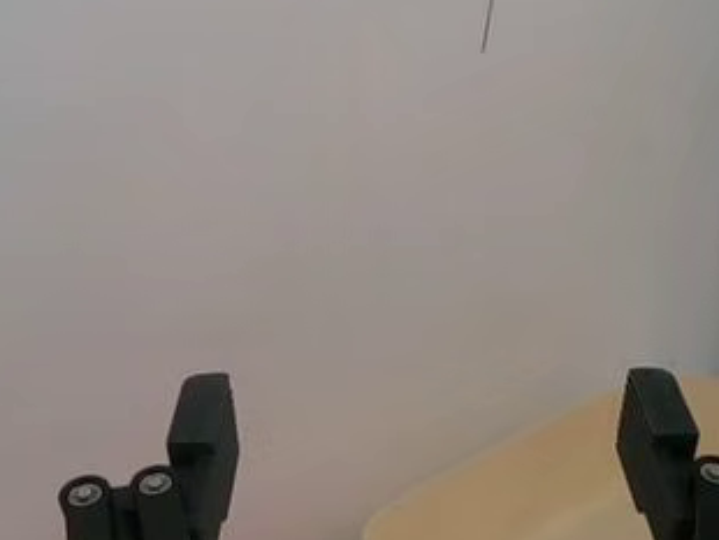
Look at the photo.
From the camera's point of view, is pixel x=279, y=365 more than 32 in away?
no

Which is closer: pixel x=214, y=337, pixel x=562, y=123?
pixel x=214, y=337

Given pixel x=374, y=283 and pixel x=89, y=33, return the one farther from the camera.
pixel x=374, y=283

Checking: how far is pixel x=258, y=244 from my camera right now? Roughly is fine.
roughly 18 in

